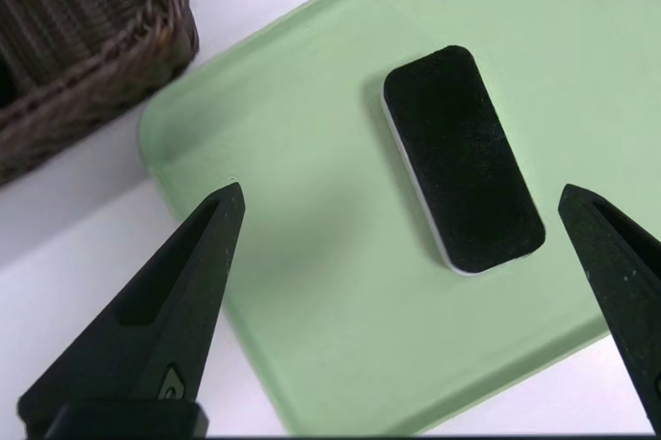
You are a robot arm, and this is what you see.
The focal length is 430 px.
(1) How wide is the oblong slab where the fingers would close on it?
a) 3.7 cm b) 5.7 cm
Solution: b
(2) Find the real distance, not the image one, between the oblong slab seen at (465, 159) and the dark brown basket seen at (95, 73).
a) 12.3 cm b) 41.6 cm c) 27.7 cm d) 18.4 cm
Solution: d
(3) The oblong slab — how long is it?
a) 12.4 cm b) 8.0 cm
Solution: a
(4) What distance is the oblong slab from the camera at?
a) 23.8 cm b) 49.6 cm
Solution: a
